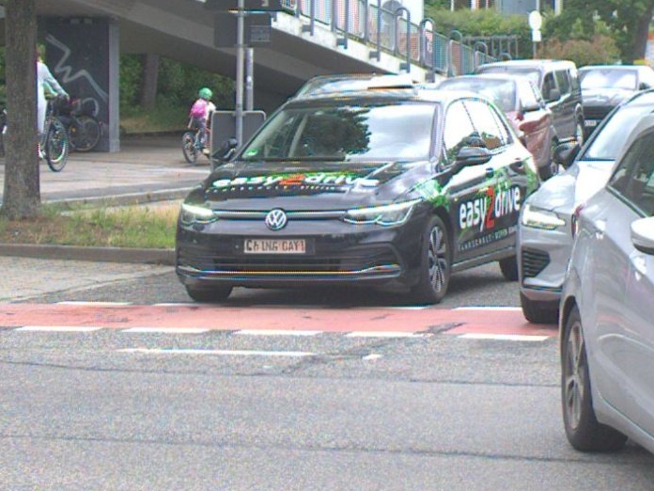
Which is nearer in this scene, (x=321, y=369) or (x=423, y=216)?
(x=321, y=369)

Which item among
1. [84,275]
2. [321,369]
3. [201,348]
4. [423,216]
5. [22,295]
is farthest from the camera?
[84,275]

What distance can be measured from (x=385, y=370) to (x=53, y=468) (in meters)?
4.23

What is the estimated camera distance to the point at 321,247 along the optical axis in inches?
841

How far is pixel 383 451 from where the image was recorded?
13.4 m

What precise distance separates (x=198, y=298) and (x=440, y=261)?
6.95 feet

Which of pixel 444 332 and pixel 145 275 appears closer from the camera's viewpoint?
pixel 444 332

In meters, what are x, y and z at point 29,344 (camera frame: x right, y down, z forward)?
(-1.72, 0.57, 18.65)

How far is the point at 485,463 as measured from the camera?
1318 cm

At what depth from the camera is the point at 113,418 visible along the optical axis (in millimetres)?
14780

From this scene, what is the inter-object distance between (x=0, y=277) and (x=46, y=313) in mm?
3570

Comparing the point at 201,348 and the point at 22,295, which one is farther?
the point at 22,295

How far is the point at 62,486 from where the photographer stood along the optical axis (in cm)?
1230

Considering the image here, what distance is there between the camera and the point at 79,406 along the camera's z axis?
49.7ft

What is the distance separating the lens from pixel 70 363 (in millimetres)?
17105

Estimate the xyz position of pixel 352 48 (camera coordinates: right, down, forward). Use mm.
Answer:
(506, -3803, 62652)

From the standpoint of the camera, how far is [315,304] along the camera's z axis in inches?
865

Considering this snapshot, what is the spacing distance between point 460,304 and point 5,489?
9947 millimetres

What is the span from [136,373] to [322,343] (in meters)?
2.12

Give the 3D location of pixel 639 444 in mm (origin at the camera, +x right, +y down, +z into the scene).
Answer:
(1268, 799, 13131)

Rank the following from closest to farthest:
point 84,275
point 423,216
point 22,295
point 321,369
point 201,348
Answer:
point 321,369 → point 201,348 → point 423,216 → point 22,295 → point 84,275

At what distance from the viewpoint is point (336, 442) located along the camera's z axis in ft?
44.8

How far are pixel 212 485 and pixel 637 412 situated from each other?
5.44ft
